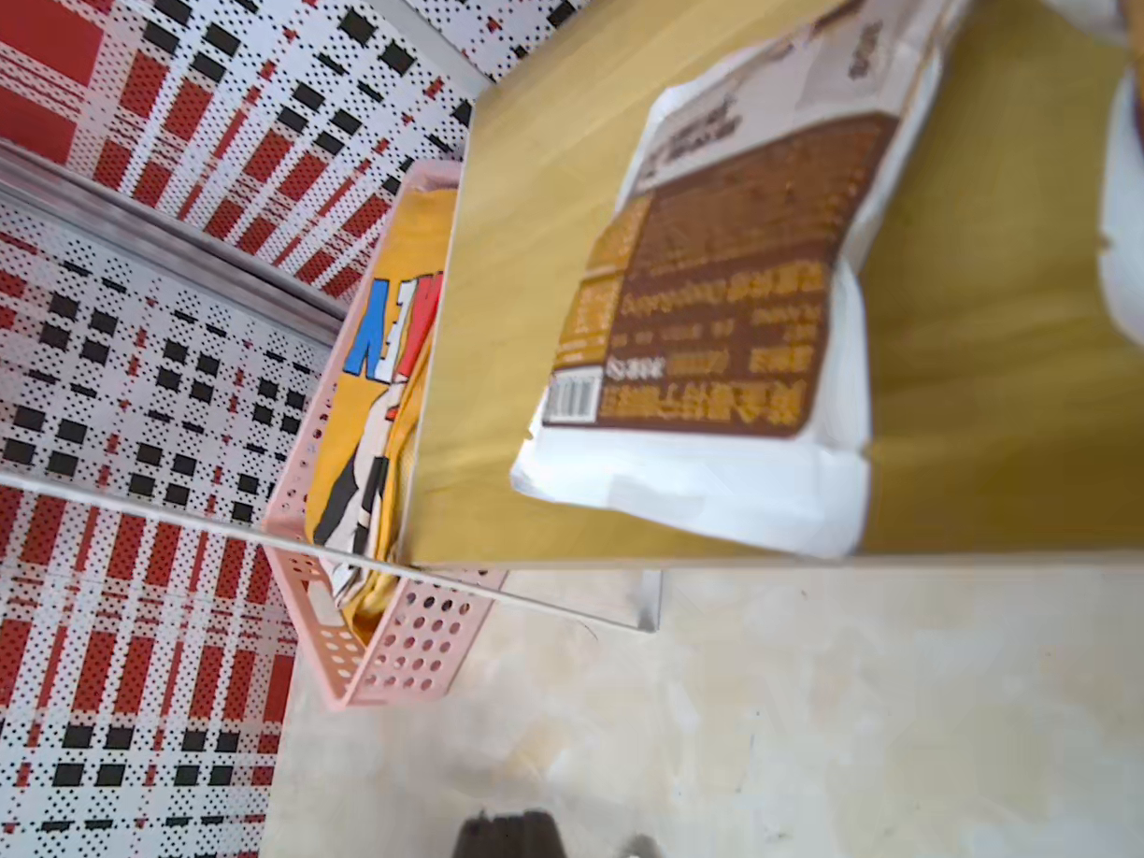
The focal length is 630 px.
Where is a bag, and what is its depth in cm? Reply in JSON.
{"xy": [704, 410], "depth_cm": 12.4}
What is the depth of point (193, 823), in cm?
64.0
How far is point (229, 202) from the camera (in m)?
0.634
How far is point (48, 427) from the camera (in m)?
0.599
